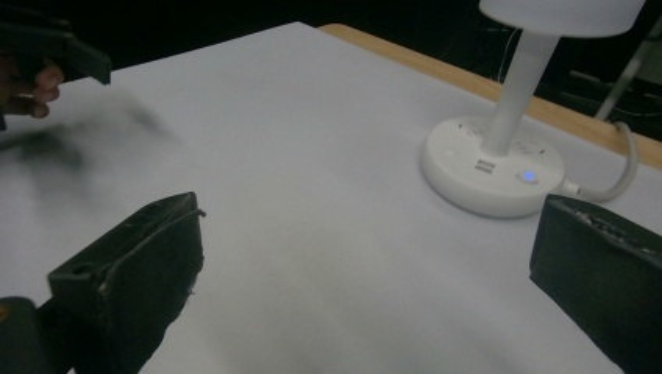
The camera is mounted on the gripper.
**Question:** I'd like the distance from the camera to the spot at (472, 254). I need it in m. Digits only.
**Answer:** 0.253

**Question:** Figure out whether the spot at (453, 102) or the spot at (377, 326) is nearer the camera.
**Answer:** spot at (377, 326)

**Question:** is the spot at (88, 150) nearer to camera compared to the spot at (430, 81)
Write 1 for yes and 0 for no.
**Answer:** 1

**Question:** The spot at (108, 95) or the spot at (637, 97): which one is farther away from the camera?
**Answer:** spot at (637, 97)

